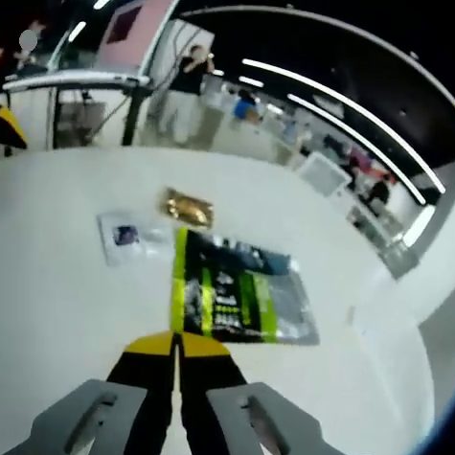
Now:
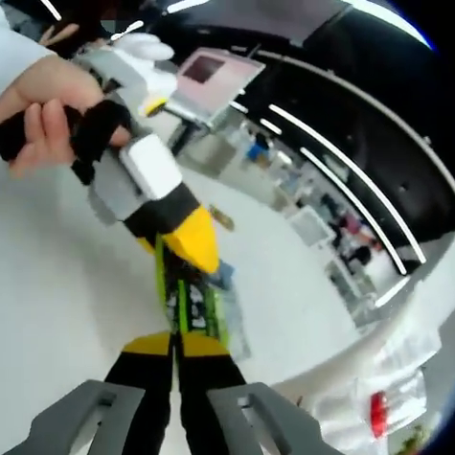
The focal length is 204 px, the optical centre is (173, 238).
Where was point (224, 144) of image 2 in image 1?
[210, 111]
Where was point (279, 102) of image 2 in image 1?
[251, 56]
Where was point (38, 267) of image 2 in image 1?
out of view
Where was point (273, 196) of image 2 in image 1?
[274, 150]
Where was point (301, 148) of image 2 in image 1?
[288, 95]
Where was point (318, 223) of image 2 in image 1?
[331, 168]
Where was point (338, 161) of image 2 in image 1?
[330, 98]
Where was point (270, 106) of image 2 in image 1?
[244, 61]
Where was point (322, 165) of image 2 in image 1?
[314, 106]
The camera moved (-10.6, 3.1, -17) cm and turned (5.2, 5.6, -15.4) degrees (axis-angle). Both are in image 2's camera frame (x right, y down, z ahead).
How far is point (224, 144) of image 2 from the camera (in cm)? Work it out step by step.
Match in image 1: (210, 111)
Lens distortion: too large to triangulate
Depth by eye ~ 302.5 cm
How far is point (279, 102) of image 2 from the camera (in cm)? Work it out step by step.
Match in image 1: (251, 56)
Lens distortion: too large to triangulate
Depth by eye ~ 317.1 cm
